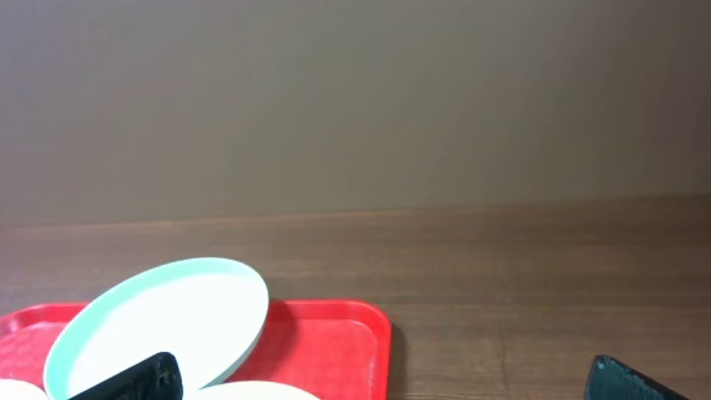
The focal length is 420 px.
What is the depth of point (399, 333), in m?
0.381
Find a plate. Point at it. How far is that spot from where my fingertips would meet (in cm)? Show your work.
Where the fingertips would meet: pixel (382, 373), depth ≈ 9.5 cm
Plate: pixel (186, 311), depth ≈ 41.6 cm
Ahead = object depth - fingertip depth = 41.6 - 9.5 = 32.1 cm
Right of the fingertips ≈ -19.5 cm
Down from the fingertips ≈ 5.6 cm
Distance = √(ahead² + right² + down²) = √(32.1² + (-19.5)² + 5.6²) = 38.0 cm
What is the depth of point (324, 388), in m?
0.328
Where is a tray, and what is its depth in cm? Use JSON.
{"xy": [323, 351], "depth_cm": 36.5}
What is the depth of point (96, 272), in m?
0.523
